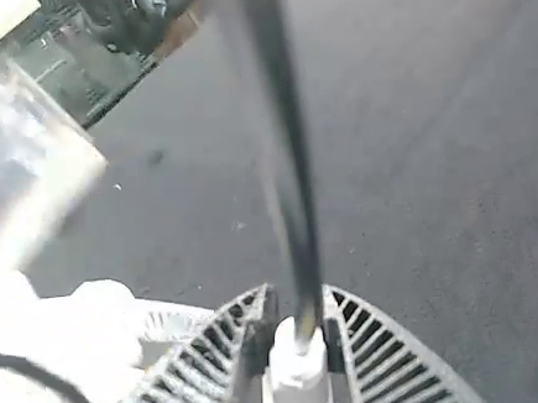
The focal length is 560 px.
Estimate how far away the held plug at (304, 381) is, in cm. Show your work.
True size ≈ 1.4 cm
Opposite edges: (262, 383), (330, 380)
Size in pixels = sqrt((330 - 262)^2 + (383 - 380)^2) = 68 px
Distance from the camera = focal length * true size / size in pixels = 560 * 1.4 / 68 = 11.5 cm
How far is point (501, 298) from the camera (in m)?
0.256
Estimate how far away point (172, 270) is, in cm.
39.3
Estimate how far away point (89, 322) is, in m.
0.189
